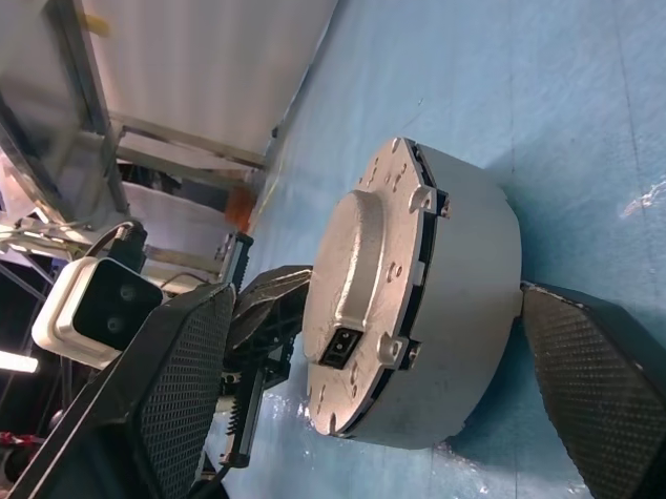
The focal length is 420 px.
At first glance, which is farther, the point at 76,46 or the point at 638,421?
the point at 76,46

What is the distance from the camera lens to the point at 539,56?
13.9 centimetres

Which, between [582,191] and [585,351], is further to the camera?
[582,191]

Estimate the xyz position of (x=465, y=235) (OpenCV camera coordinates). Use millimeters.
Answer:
(31, -3, 97)

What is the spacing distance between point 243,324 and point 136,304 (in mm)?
65

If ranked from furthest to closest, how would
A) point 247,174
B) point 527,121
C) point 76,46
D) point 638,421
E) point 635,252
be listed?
point 247,174
point 76,46
point 527,121
point 635,252
point 638,421

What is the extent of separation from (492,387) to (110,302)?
6.51 inches

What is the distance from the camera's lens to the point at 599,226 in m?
0.10

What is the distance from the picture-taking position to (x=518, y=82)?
147 millimetres

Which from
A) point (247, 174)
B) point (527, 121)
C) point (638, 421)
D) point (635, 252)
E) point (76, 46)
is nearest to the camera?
point (638, 421)

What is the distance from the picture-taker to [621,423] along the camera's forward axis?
6.5cm

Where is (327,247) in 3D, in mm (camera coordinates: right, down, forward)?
(-2, -1, 134)

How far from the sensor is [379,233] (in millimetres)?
108

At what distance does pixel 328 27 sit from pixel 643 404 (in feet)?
2.16

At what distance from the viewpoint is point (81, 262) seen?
0.19m

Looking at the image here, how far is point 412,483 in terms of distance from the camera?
142 millimetres

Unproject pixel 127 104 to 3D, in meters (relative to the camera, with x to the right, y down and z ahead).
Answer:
(-0.443, -0.313, 0.882)

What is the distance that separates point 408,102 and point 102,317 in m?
0.20

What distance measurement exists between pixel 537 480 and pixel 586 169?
79 mm

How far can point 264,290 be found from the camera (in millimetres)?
167

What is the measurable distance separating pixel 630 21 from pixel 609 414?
0.10 metres

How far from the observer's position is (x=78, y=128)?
80.7 cm
